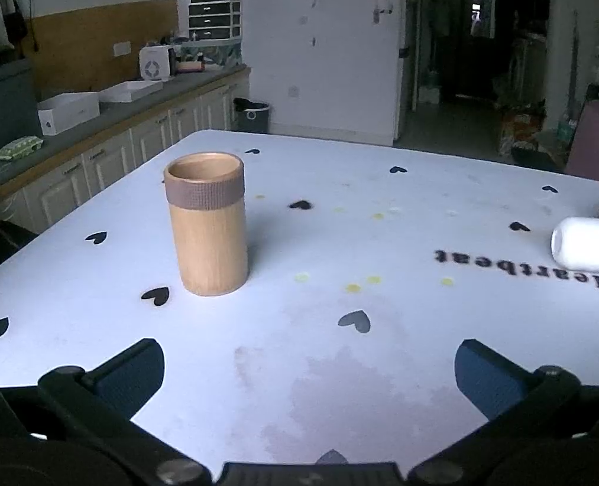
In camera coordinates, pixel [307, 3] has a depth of 2.61 meters.
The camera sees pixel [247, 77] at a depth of 2.98 meters.
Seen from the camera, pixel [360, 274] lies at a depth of 0.43 meters.
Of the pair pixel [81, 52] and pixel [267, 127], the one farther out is pixel [267, 127].
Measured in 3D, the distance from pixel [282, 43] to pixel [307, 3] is 0.34 meters.
